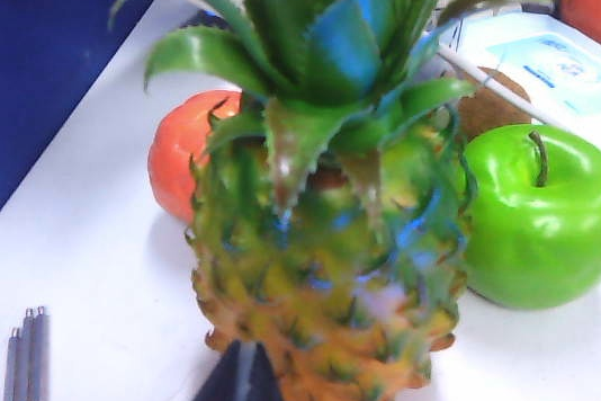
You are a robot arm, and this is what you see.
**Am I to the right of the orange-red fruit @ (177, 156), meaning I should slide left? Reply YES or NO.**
YES

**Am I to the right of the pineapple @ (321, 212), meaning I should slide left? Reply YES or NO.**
NO

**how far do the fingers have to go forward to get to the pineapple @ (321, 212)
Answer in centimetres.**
~4 cm

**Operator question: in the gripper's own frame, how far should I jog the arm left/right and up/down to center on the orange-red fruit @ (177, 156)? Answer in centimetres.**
left by 5 cm / down by 4 cm

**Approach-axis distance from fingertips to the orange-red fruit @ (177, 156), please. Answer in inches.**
~6 in

